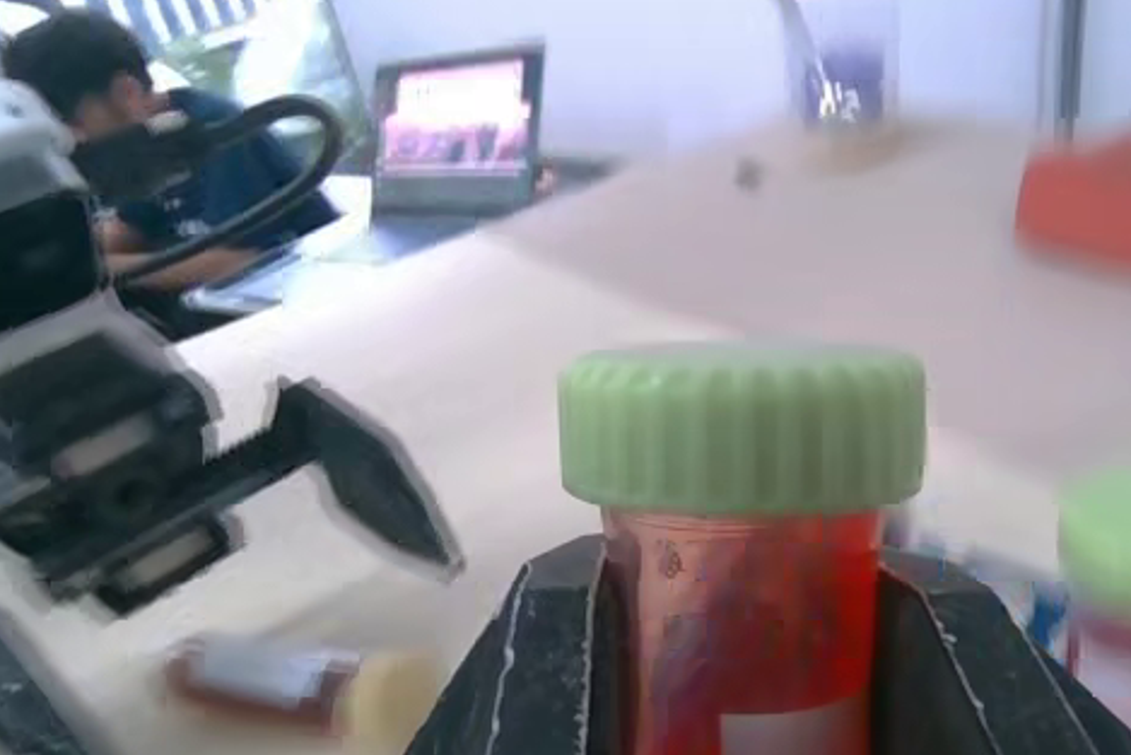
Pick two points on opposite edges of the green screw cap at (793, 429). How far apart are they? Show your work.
Actual span ≈ 3.2 cm
Endpoints: (560, 429), (924, 429)
Apparent span = 924 - 560 = 364 px
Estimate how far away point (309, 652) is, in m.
0.352
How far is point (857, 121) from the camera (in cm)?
75.4
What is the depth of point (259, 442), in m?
0.254
